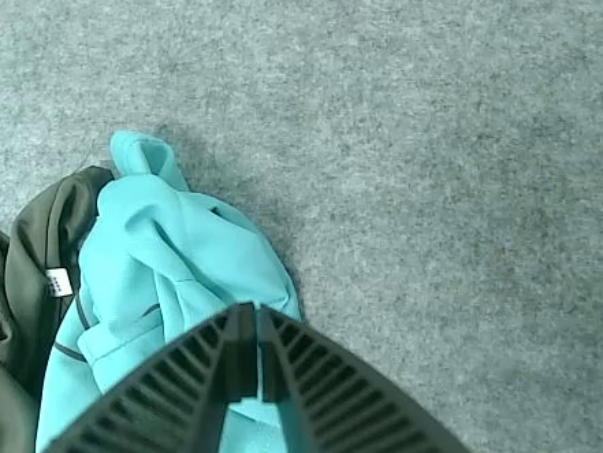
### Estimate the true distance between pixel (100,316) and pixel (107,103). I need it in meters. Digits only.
0.135

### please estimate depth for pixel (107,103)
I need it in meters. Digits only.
0.353

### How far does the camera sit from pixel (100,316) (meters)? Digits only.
0.280

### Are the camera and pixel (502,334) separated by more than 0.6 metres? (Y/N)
N.

